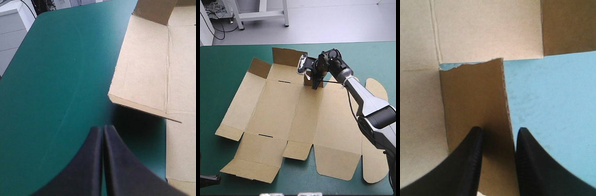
Question: Project the fingertip-to-box located at (192, 65) vector onto the approach axis: how long is it?
(A) 5.7 centimeters (B) 12.3 centimeters (C) 26.6 centimeters
Answer: C

Question: how far left or right do the fingers have to go to be in line with the box located at (192, 65)
(A) right by 17.1 centimeters (B) left by 17.1 centimeters
Answer: A

